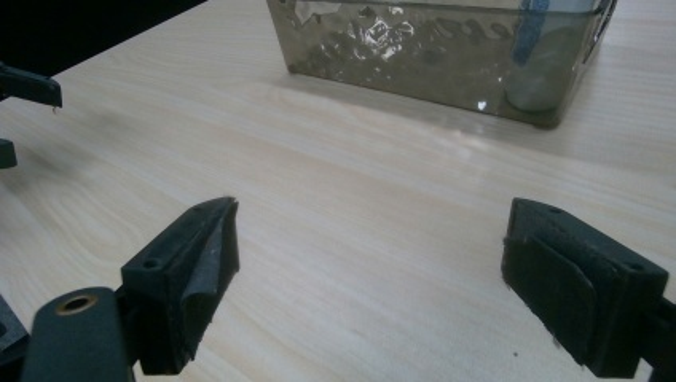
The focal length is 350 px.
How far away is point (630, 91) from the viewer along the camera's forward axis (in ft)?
0.83

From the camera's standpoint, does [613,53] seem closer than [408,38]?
No

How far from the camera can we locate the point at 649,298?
6.3 centimetres

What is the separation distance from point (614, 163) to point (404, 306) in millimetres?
160

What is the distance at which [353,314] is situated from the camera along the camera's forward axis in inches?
6.74

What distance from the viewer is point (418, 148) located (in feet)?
0.81

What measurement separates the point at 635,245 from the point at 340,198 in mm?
158

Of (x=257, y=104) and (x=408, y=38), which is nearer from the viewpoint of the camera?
(x=408, y=38)

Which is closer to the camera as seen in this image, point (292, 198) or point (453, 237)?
point (453, 237)

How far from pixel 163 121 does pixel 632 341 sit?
366 mm

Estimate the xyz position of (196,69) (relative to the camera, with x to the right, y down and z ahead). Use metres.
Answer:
(-0.166, -0.147, 0.410)

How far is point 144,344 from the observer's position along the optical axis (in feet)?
0.22

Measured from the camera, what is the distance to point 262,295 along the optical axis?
187 mm

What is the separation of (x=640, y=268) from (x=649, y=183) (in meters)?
0.18

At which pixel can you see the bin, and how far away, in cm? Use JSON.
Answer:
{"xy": [445, 48], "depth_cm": 23.8}

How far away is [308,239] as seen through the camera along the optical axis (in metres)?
0.21

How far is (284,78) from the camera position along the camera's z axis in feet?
1.16

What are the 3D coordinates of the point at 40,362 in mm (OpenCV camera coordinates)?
(-42, 24, 48)
